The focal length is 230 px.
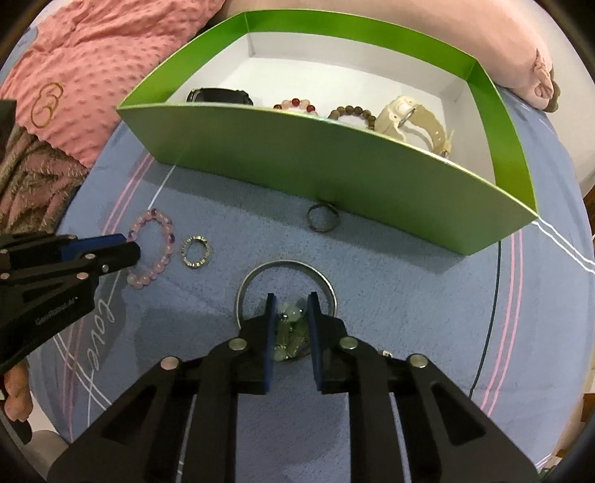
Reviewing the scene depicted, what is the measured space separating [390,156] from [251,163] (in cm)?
8.3

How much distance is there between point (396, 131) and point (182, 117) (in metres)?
0.136

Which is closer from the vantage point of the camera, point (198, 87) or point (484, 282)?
point (484, 282)

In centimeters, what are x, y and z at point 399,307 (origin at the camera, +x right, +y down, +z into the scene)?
(6.6, 4.1, 12.9)

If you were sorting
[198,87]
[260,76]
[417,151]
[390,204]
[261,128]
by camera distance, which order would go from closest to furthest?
[417,151] → [261,128] → [390,204] → [198,87] → [260,76]

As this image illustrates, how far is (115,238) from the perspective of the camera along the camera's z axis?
0.137 m

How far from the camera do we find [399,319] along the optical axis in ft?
0.415

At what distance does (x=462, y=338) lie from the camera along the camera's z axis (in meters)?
0.117

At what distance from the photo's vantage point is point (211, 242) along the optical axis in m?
0.150

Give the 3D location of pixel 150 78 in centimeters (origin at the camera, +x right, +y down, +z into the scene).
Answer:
(-11.6, -13.3, 12.1)

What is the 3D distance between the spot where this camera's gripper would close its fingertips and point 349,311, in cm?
3.3

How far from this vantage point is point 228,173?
157mm

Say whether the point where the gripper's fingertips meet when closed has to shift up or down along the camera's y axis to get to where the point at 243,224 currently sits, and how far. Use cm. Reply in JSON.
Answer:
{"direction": "up", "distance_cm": 4.9}

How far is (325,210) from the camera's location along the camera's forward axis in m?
0.152

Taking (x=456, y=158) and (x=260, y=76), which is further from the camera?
(x=260, y=76)

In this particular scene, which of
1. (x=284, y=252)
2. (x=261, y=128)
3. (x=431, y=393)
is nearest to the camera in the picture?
(x=431, y=393)

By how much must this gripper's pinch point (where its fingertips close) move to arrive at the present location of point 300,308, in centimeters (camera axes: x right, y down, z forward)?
(0.3, 0.3, 0.3)

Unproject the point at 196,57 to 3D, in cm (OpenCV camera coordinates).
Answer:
(-9.5, -18.0, 15.3)

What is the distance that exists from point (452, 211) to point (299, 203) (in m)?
0.098

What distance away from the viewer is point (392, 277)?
13.5 cm

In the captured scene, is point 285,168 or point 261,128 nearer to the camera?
point 261,128

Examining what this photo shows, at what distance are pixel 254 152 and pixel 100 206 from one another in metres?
0.181

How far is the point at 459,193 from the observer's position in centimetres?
8.6

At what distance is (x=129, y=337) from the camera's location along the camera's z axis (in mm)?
130

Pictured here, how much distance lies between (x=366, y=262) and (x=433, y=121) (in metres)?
0.139

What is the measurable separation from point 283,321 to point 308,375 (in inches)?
1.48

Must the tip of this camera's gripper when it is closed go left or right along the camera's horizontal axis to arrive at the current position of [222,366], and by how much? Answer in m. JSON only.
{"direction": "left", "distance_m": 0.025}
